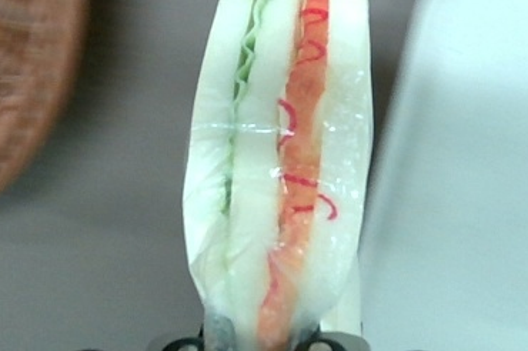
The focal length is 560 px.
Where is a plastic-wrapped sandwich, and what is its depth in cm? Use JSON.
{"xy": [281, 123], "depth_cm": 14.0}
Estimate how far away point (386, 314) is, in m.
0.331
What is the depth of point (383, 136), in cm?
30.2
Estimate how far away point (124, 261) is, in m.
0.338
